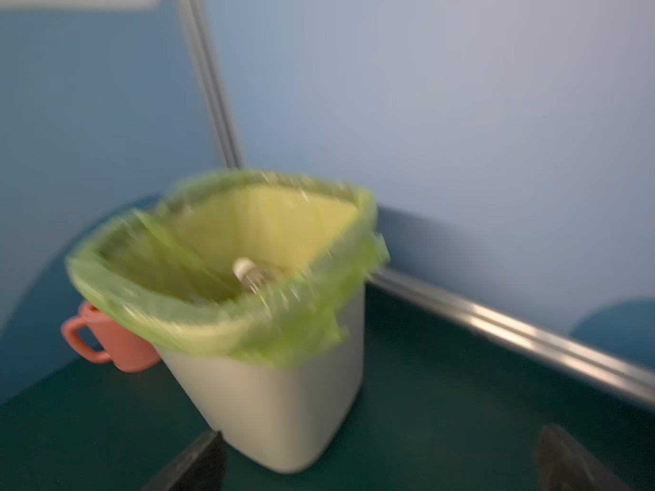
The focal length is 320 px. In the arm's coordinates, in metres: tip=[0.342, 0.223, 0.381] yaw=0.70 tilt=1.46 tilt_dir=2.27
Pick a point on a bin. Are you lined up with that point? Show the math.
Bin: at (278, 386)
Where the gripper would land if lowered straight down: below the picture
Offset right in the picture ≈ -0.091 m
Offset up in the picture ≈ 0.148 m
Picture right, in the arm's axes = (cos(yaw), sin(yaw)) = (cos(0.70), sin(0.70)) = (0.765, 0.644)
Picture up, in the arm's axes = (-sin(yaw), cos(yaw)) = (-0.644, 0.765)
Move = offset right × picture right + offset up × picture up = -0.091 × (0.765, 0.644) + 0.148 × (-0.644, 0.765) = (-0.165, 0.055) m
Goal = tip + move = (0.342, 0.223) + (-0.165, 0.055) = (0.177, 0.278) m
Distance to move = √((-0.165)² + 0.055²) = 0.174 m
Lined up (within 0.02 m)? 0.174 ≥ 0.02, so no
